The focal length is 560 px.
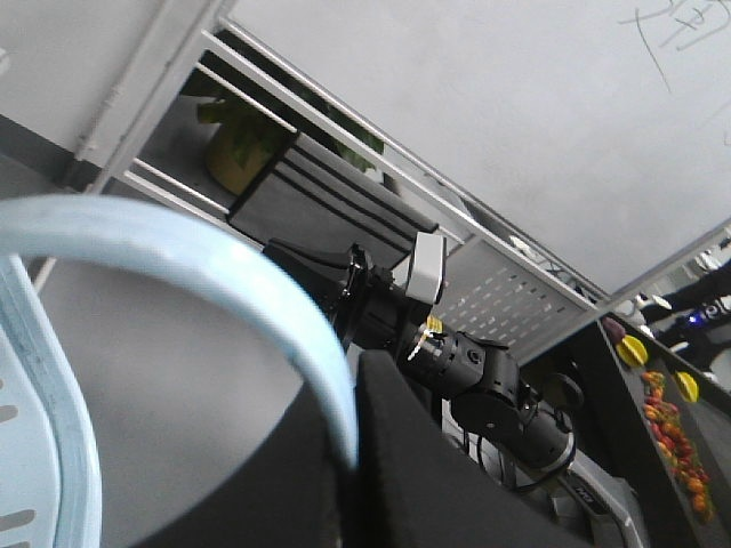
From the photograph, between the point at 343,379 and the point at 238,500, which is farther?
the point at 343,379

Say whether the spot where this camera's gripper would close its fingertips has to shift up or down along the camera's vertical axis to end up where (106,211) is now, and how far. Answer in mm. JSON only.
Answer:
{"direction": "up", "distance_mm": 36}

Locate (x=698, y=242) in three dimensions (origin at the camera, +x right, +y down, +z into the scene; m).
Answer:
(0.831, -0.021, 1.356)

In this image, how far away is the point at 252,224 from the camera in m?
1.26

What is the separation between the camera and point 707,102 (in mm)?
1111

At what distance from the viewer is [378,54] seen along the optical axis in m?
1.02

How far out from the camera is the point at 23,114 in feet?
4.79

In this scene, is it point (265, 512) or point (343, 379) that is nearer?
point (265, 512)

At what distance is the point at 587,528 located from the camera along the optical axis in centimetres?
56.3

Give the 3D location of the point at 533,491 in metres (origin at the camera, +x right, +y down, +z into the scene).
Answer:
(0.182, 0.240, 0.567)

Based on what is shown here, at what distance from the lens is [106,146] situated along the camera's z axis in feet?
4.96

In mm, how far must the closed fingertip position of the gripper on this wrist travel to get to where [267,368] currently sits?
1591

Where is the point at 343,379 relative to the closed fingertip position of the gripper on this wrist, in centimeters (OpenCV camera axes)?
(-0.2, -0.7, -2.1)

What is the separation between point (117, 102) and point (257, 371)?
2.678 feet

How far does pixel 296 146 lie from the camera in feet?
3.71

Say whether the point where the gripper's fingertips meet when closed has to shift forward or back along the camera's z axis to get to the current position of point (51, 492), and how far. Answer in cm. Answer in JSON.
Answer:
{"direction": "forward", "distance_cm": 13.4}

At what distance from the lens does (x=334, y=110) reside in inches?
43.68

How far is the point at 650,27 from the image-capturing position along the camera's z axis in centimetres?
100.9

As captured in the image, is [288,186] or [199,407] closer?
[288,186]

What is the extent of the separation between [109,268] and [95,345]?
0.24 m

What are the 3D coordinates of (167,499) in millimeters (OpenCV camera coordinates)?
(-400, 540, 1235)

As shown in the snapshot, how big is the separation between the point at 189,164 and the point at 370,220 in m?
1.01

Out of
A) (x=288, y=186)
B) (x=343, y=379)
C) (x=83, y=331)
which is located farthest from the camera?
(x=83, y=331)

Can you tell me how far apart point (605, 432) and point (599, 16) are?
3.069ft

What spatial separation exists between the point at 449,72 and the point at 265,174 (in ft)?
1.38

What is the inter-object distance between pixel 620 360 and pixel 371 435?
1.77 meters

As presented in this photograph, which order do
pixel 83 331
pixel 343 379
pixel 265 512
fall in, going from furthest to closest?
1. pixel 83 331
2. pixel 343 379
3. pixel 265 512
